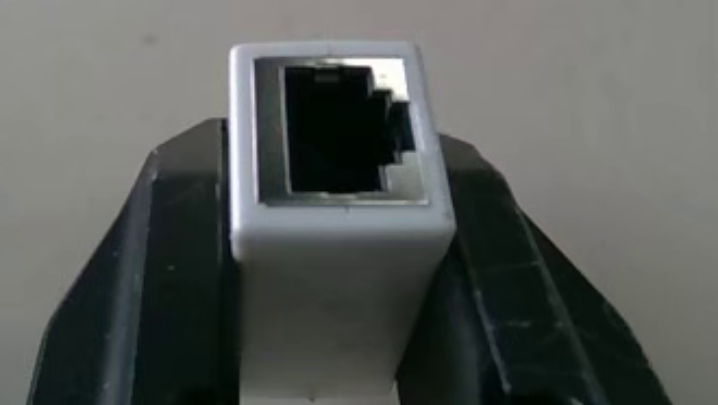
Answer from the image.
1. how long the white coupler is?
Around 3.6 cm
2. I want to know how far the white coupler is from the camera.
Around 6.9 cm
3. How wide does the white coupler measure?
Around 1.8 cm
